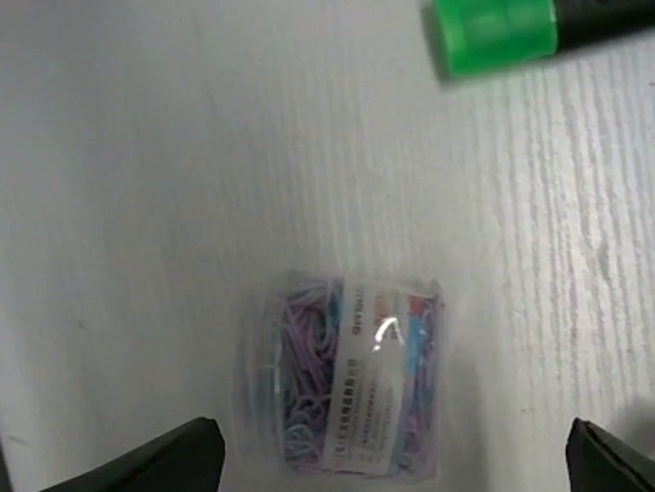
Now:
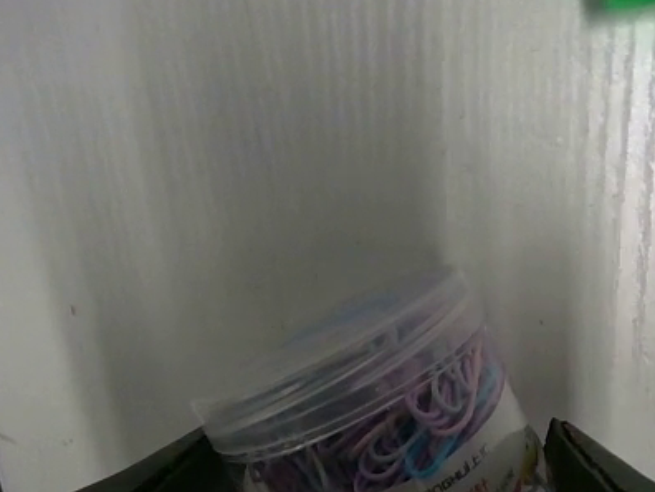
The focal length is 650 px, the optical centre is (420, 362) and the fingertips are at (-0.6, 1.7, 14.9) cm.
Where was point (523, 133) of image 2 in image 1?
[408, 161]
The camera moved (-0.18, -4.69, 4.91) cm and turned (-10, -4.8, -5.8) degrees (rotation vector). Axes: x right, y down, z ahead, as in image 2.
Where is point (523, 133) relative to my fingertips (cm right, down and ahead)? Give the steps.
In image 1: (408, 161)
Lens distortion: small
With the camera's turn undone = (408, 161) rotated by (10, 4.8, 5.8) degrees = (492, 30)
Parallax in y = 30 - 133 = -103 px
Pixels from centre = 30 - 362 = -332 px
Depth = (focal length · move down - pixels from centre · move ahead) / parallax = (650 · (-4.69) - (-332) · 4.91) / (-103) = (-3048.5 - (-1630.12)) / (-103) = -1418.38 / (-103) = 13.8 cm
Right of the camera = (x - centre x) · depth / focal length = (523 - 420) · 13.8 / 650 = 2.2 cm
Down from the camera = (y - centre y) · depth / focal length = (133 - 362) · 13.8 / 650 = -4.9 cm
Offset = (right, down, depth) - fingertips = (2.2, -4.9, 13.8) - (-0.6, 1.7, 14.9) = (2.8, -6.6, -1.1) cm
Would the fingertips close on that exact spot? no
